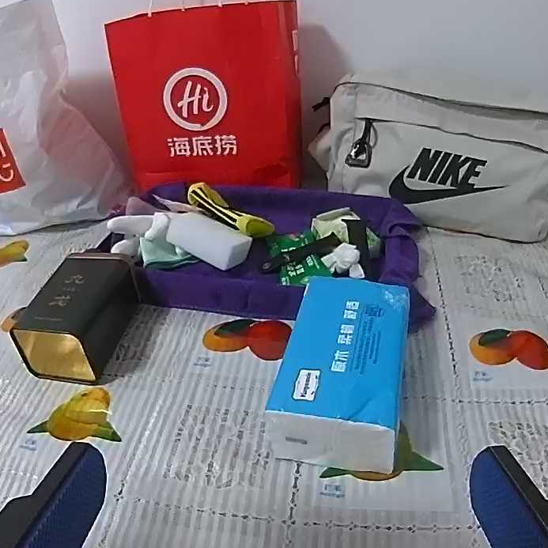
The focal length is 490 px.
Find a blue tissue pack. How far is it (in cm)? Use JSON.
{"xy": [333, 410], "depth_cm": 30.9}
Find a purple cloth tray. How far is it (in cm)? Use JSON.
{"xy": [240, 292], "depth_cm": 46.1}
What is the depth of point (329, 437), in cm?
31.7
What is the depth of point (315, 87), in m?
0.668
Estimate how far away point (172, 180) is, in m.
0.646
